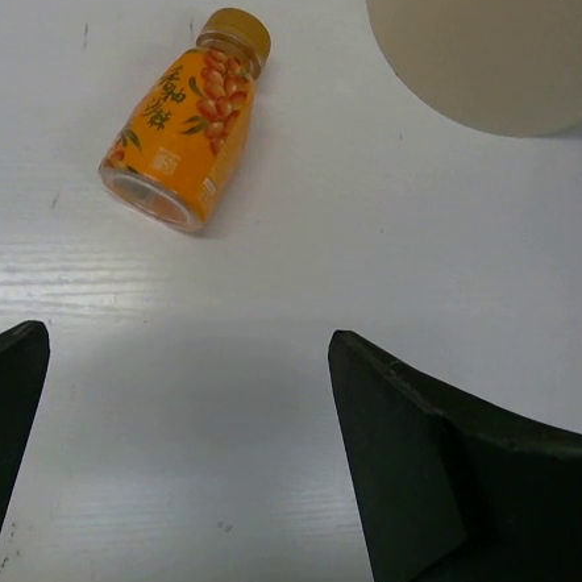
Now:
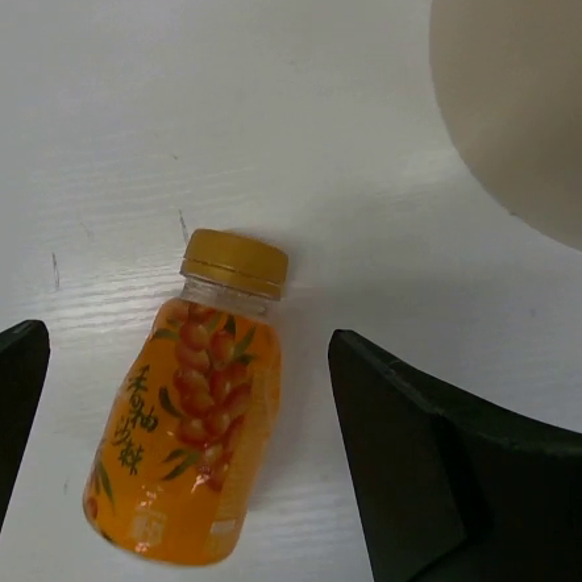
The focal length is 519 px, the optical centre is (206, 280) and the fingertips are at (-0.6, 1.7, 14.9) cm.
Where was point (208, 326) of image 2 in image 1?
[225, 54]
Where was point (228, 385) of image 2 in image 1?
[234, 87]
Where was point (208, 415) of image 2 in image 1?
[219, 100]
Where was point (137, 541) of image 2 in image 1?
[157, 170]
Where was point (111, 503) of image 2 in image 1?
[138, 148]
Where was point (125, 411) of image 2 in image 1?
[157, 94]
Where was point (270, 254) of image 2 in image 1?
[264, 32]
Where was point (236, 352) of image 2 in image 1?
[241, 72]
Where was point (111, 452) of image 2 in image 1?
[140, 120]
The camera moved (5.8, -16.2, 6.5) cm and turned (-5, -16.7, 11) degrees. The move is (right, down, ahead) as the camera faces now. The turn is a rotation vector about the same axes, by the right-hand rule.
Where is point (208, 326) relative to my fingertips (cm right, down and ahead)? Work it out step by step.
In image 1: (225, 54)
Lens distortion: small
With the camera's turn undone = (225, 54) rotated by (5, 16.7, -11) degrees = (333, -28)
Parallax in y = -28 − 326 = -354 px
Pixels from centre = -28 − 280 = -308 px
Depth = (focal length × move down − pixels from centre × move ahead) / parallax = (519 × (-16.2) − (-308) × 6.5) / (-354) = (-8407.8 − (-2002)) / (-354) = -6405.8 / (-354) = 18.1 cm
Right of the camera = (x − centre x) × depth / focal length = (208 − 206) × 18.1 / 519 = 0.1 cm
Down from the camera = (y − centre y) × depth / focal length = (326 − 280) × 18.1 / 519 = 1.6 cm
From the fingertips = (right, down, depth) − fingertips = (0.1, 1.6, 18.1) − (-0.6, 1.7, 14.9) = (0.7, -0.1, 3.2) cm
Between the fingers? no
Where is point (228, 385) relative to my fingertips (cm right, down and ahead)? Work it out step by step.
In image 1: (234, 87)
Lens distortion: small
With the camera's turn undone = (234, 87) rotated by (5, 16.7, -11) degrees = (349, 5)
Parallax in y = 5 − 385 = -380 px
Pixels from centre = 5 − 280 = -275 px
Depth = (focal length × move down − pixels from centre × move ahead) / parallax = (519 × (-16.2) − (-275) × 6.5) / (-380) = (-8407.8 − (-1787.5)) / (-380) = -6620.3 / (-380) = 17.4 cm
Right of the camera = (x − centre x) × depth / focal length = (228 − 206) × 17.4 / 519 = 0.7 cm
Down from the camera = (y − centre y) × depth / focal length = (385 − 280) × 17.4 / 519 = 3.5 cm
From the fingertips = (right, down, depth) − fingertips = (0.7, 3.5, 17.4) − (-0.6, 1.7, 14.9) = (1.3, 1.8, 2.5) cm
Between the fingers? no
